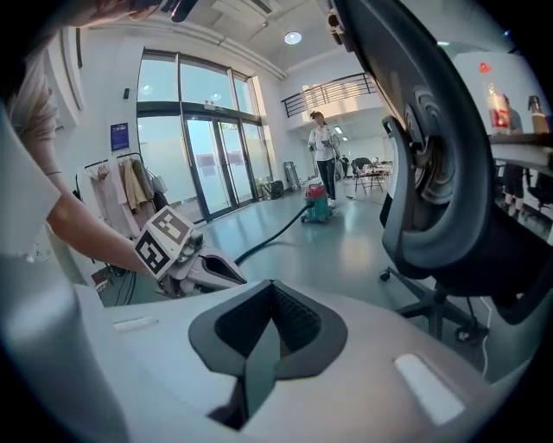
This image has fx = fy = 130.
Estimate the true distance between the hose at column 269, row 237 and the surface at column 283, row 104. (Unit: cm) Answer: ~511.6 cm
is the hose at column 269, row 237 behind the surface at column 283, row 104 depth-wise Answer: no
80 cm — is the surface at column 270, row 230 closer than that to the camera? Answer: no
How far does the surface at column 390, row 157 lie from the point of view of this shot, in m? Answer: ~5.035 m
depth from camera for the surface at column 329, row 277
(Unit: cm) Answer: ~73.8 cm
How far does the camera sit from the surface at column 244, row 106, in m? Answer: ~3.170 m
